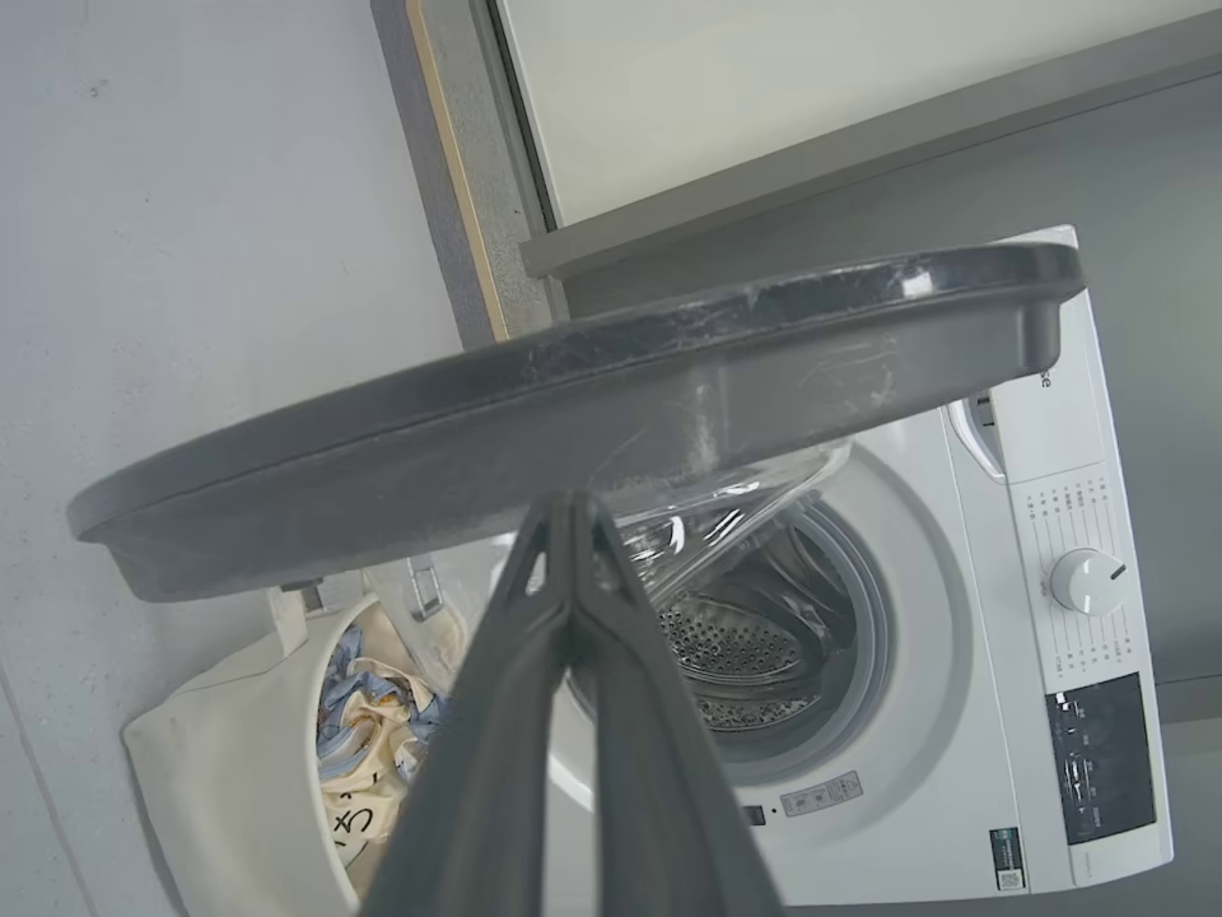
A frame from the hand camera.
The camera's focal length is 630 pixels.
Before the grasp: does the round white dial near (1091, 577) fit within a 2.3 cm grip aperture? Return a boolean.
false
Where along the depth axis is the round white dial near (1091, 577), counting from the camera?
48.7 cm
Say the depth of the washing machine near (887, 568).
55.9 cm
